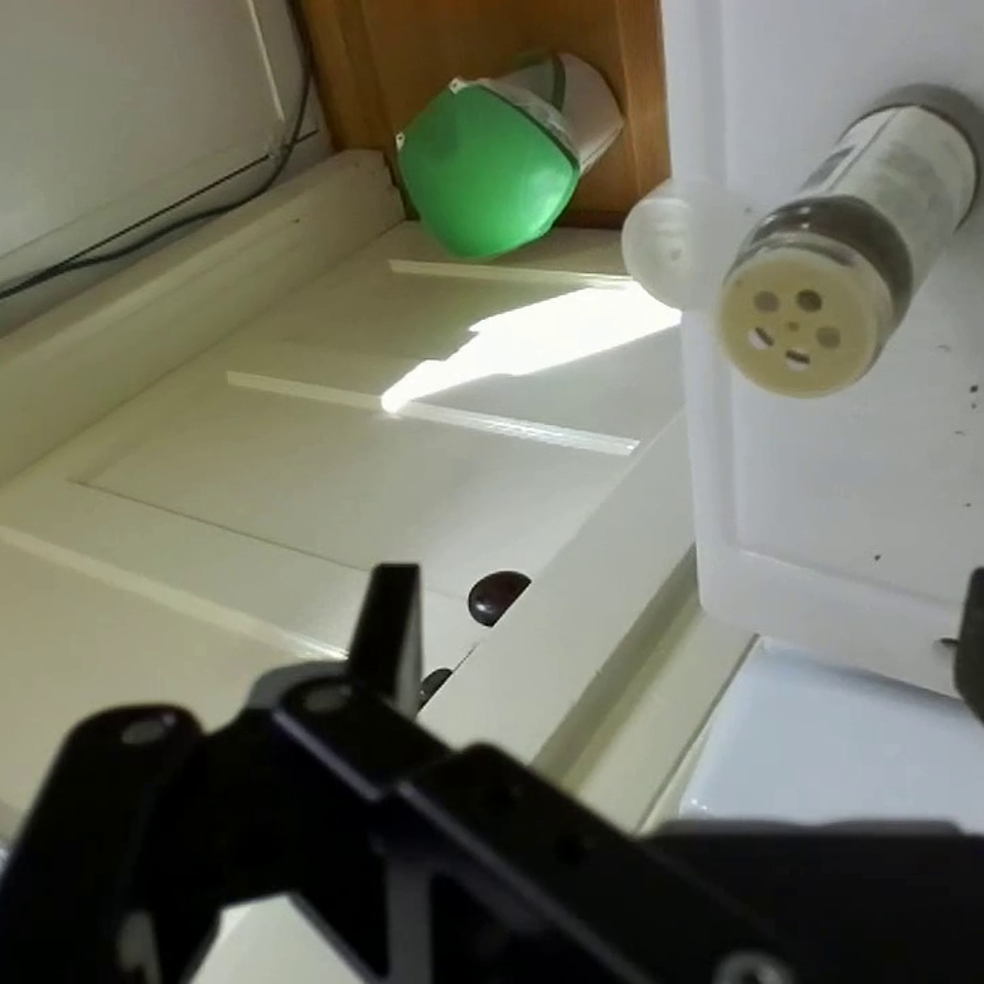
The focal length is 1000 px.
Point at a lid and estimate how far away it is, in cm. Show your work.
Pixel: (487, 172)
Edges: (418, 116), (544, 233)
Span in the image = √((544 − 418)² + (233 − 116)²) = 172 px
Real span ≈ 23.4 cm
Depth = focal length × real span ÷ span in the image = 1000 × 23.4 ÷ 172 = 136.0 cm
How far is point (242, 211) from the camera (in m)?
1.681
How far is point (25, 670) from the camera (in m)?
1.006
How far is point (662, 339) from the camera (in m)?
1.249
